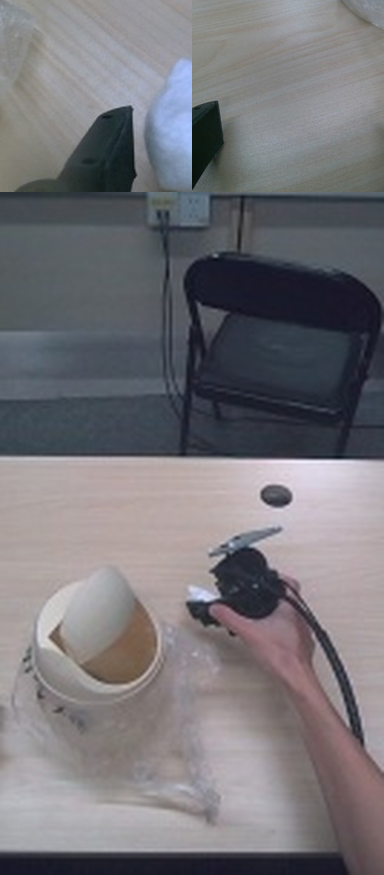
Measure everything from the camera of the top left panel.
pixel column 14, row 136 depth estimate: 0.147 metres.
pixel column 137, row 25 range from camera: 0.155 metres.
more distant of pixel column 84, row 160 / pixel column 140, row 154: Pixel column 140, row 154.
more remote of pixel column 180, row 166 and pixel column 133, row 2: Pixel column 133, row 2.
